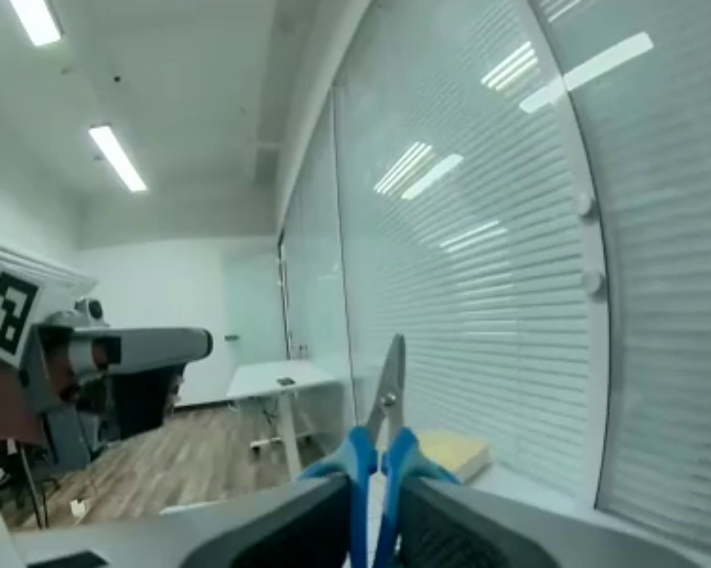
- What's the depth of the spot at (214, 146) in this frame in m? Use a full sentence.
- The spot at (214, 146) has a depth from the camera of 3.43 metres.
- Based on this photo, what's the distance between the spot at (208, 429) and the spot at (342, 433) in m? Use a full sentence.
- The 3D distance between the spot at (208, 429) and the spot at (342, 433) comes to 2.48 metres.
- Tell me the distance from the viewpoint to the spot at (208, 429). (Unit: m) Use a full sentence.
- Along the camera's viewing axis, the spot at (208, 429) is 3.08 metres out.
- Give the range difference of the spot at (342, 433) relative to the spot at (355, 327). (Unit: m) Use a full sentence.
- The extra depth of the spot at (342, 433) over the spot at (355, 327) is 0.32 metres.
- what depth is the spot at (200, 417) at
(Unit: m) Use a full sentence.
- The range from the camera to the spot at (200, 417) is 3.55 metres.
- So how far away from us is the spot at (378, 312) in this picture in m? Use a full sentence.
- The spot at (378, 312) is at a depth of 1.04 metres.
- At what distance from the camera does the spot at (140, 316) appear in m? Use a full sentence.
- The camera sees the spot at (140, 316) at a depth of 3.88 metres.
